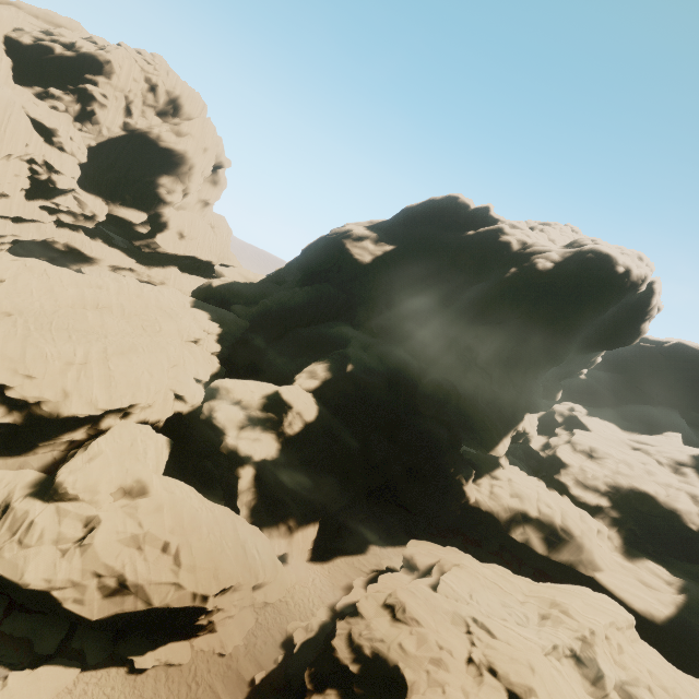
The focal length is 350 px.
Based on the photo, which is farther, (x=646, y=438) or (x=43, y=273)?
(x=646, y=438)

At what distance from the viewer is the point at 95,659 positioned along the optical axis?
17938mm

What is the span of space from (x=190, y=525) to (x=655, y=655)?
87.8 ft

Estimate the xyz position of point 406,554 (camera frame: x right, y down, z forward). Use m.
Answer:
(4.30, 15.36, 26.22)

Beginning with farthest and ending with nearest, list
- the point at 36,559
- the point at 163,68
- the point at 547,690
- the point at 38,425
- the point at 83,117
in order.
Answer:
1. the point at 163,68
2. the point at 83,117
3. the point at 38,425
4. the point at 36,559
5. the point at 547,690

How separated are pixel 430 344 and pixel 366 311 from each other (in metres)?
9.84

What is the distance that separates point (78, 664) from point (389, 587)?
16583mm

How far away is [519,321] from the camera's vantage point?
3778 centimetres

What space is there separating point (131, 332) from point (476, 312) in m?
35.9

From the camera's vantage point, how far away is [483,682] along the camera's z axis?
15820mm

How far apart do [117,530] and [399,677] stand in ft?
55.4

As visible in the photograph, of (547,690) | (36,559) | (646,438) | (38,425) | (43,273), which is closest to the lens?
(547,690)

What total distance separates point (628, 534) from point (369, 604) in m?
31.0

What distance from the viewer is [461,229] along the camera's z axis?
50.9m

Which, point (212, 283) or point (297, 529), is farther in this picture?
point (212, 283)

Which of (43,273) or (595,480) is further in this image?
(595,480)

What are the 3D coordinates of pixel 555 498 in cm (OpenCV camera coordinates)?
(2132, 1544, 3619)

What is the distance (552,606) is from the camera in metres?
20.1

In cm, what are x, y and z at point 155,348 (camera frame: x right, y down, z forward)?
(-1755, -5, 3164)

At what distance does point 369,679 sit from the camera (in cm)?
1683

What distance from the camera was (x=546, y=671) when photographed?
53.6 ft

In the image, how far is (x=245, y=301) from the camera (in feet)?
173

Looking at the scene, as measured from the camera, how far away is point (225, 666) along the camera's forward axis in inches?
745
